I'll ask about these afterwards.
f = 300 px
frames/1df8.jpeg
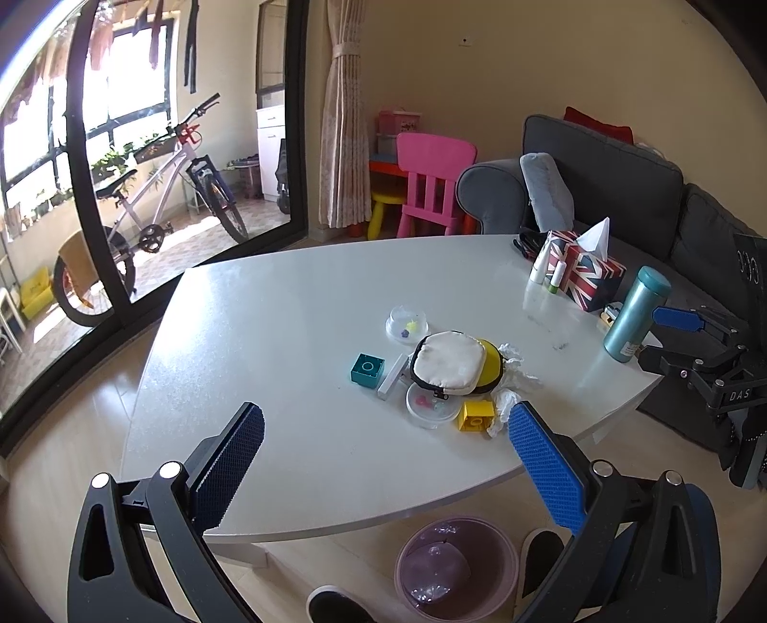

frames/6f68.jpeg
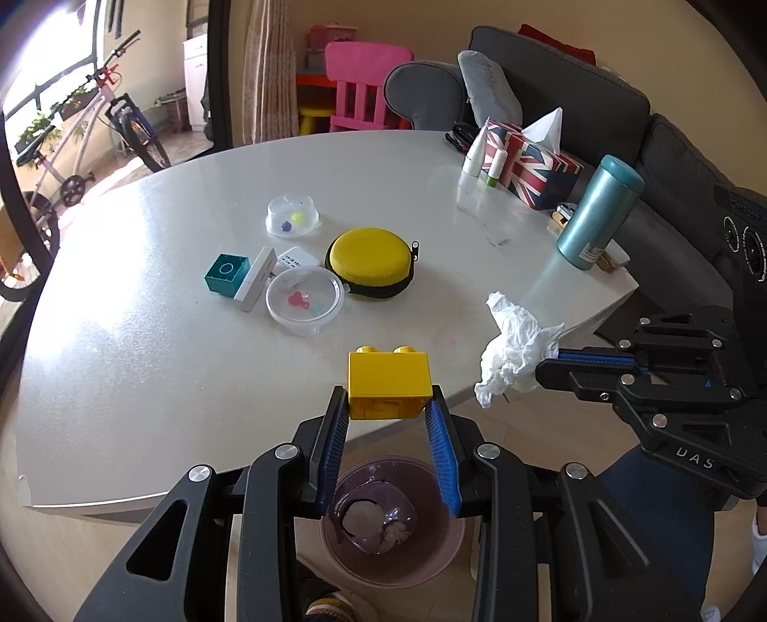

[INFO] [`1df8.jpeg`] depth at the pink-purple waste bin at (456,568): 0.477m
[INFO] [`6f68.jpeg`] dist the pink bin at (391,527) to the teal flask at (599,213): 0.631m
